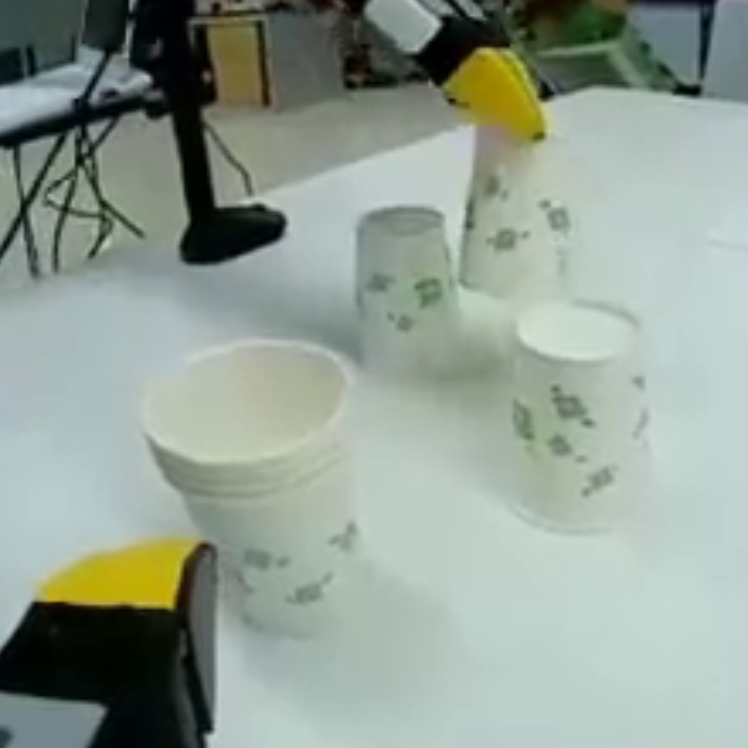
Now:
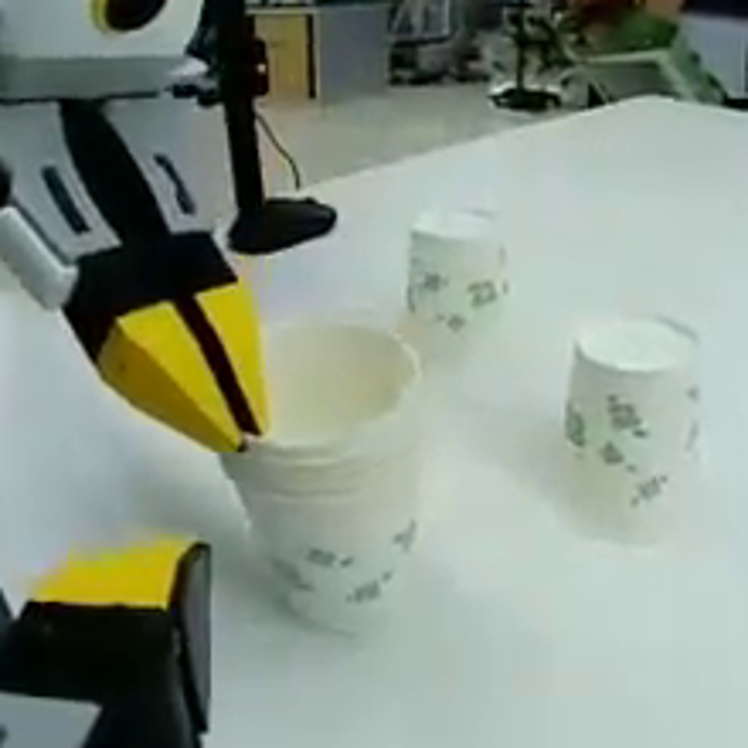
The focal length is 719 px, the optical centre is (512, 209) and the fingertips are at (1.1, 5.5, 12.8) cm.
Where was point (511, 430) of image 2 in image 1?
[459, 426]
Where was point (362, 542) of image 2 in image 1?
[297, 543]
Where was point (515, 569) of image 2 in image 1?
[465, 564]
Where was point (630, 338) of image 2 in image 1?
[573, 328]
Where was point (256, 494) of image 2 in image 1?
[197, 498]
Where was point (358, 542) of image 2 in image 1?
[293, 543]
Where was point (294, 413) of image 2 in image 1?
[233, 418]
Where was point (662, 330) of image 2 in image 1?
[606, 318]
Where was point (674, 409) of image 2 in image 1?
[621, 397]
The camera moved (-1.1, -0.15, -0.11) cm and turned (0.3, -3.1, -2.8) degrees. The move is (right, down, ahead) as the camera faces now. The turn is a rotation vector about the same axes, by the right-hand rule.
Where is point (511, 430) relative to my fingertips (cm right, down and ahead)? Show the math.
Match in image 1: (459, 426)
Lens distortion: too large to triangulate
Estimated depth ≈ 36.6 cm
Right of the camera ≈ 0.0 cm
Down from the camera ≈ 11.6 cm
Offset = (right, down, depth) − fingertips = (0.0, 11.6, 36.6) − (1.1, 5.5, 12.8) = (-1.1, 6.1, 23.8) cm
Between the fingers? no
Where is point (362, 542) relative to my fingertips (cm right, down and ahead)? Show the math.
Match in image 1: (297, 543)
Lens distortion: too large to triangulate
Estimated depth ≈ 22.0 cm
Right of the camera ≈ -5.0 cm
Down from the camera ≈ 11.2 cm
Offset = (right, down, depth) − fingertips = (-5.0, 11.2, 22.0) − (1.1, 5.5, 12.8) = (-6.1, 5.7, 9.2) cm
Between the fingers? no
